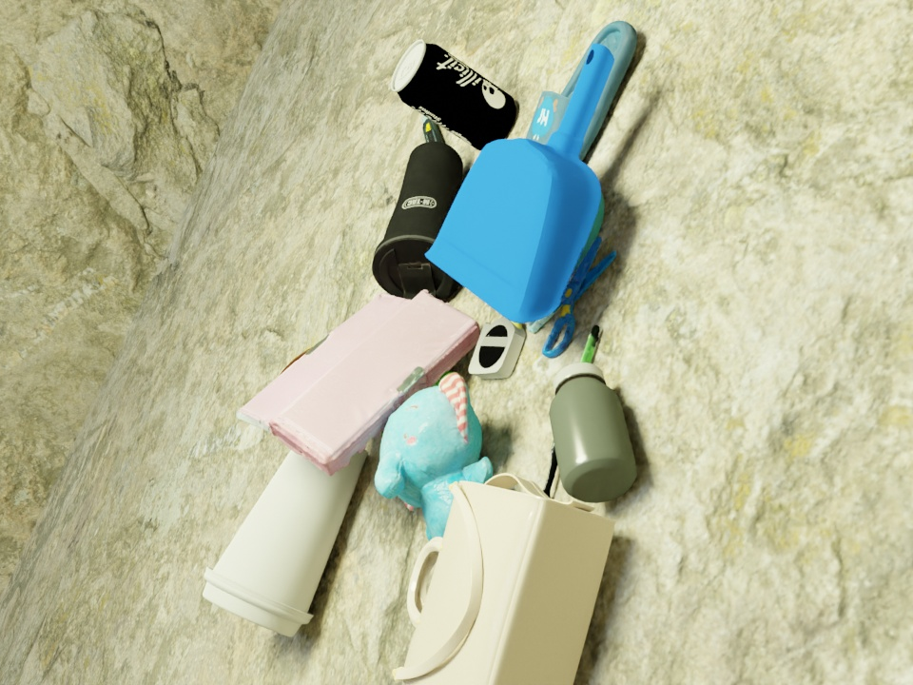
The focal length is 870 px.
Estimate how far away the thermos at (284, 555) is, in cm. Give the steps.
Edges: (303, 457), (248, 620)
True size across the line of sight ≈ 20.1 cm
Apparent size = √((303 - 248)² + (620 - 457)²) = 172 px
Distance from the camera = focal length × true size / apparent size = 870 × 20.1 / 172 = 101.7 cm
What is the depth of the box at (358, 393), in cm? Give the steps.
Edges: (284, 443), (440, 299)
True size across the line of sight ≈ 22.8 cm
Apparent size = √((440 - 284)² + (443 - 299)²) = 212 px
Distance from the camera = focal length × true size / apparent size = 870 × 22.8 / 212 = 93.6 cm
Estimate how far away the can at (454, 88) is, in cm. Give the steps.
Edges: (400, 60), (509, 133)
True size across the line of sight ≈ 16.5 cm
Apparent size = √((509 - 400)² + (133 - 60)²) = 131 px
Distance from the camera = focal length × true size / apparent size = 870 × 16.5 / 131 = 109.6 cm
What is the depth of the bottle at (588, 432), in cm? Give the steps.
Edges: (572, 364), (606, 502)
True size across the line of sight ≈ 11.3 cm
Apparent size = √((606 - 572)² + (502 - 364)²) = 142 px
Distance from the camera = focal length × true size / apparent size = 870 × 11.3 / 142 = 69.2 cm
